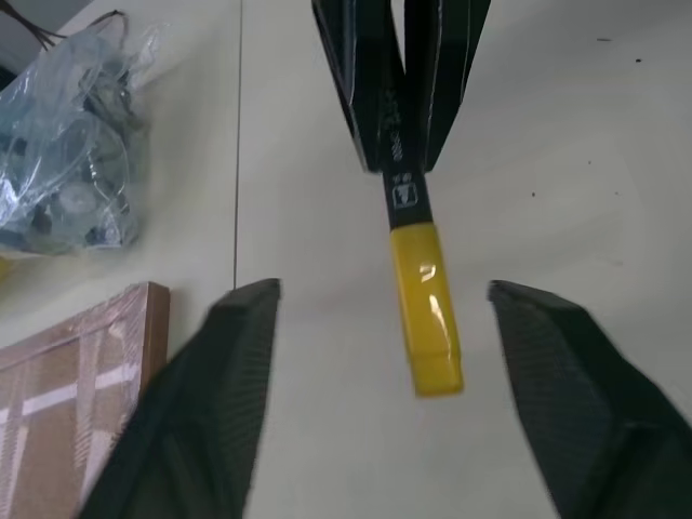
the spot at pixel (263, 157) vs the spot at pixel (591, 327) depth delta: 197 mm
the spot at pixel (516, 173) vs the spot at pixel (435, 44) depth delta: 90 mm
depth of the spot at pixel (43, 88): 322 mm
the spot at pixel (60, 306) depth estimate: 319 mm
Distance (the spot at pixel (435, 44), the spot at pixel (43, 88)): 349 mm
